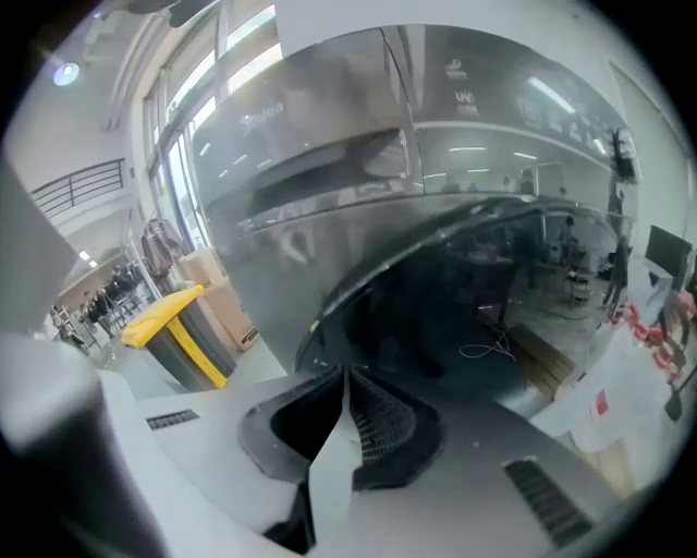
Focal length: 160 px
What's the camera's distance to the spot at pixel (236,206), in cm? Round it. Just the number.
12
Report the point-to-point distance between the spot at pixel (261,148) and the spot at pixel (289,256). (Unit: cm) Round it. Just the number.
9
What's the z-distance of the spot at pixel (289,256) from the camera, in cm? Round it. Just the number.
13
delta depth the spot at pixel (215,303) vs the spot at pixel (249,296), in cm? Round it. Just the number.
62
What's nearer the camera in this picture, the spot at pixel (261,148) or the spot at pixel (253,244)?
spot at pixel (261,148)
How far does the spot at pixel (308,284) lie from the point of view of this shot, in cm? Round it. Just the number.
14
